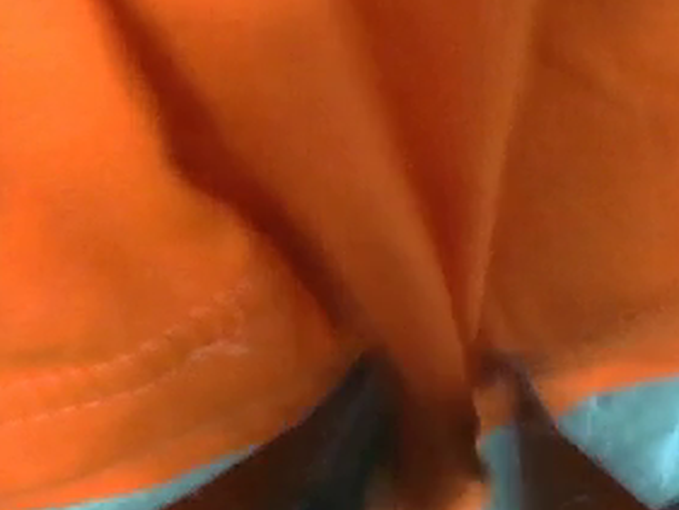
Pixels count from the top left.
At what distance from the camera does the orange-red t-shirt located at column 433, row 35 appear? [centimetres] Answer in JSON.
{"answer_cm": 12.0}
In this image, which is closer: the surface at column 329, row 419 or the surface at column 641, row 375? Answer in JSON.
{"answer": "surface at column 329, row 419"}
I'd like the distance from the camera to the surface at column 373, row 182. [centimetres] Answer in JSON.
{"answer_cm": 12.5}
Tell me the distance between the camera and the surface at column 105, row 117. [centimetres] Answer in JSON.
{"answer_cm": 11.7}
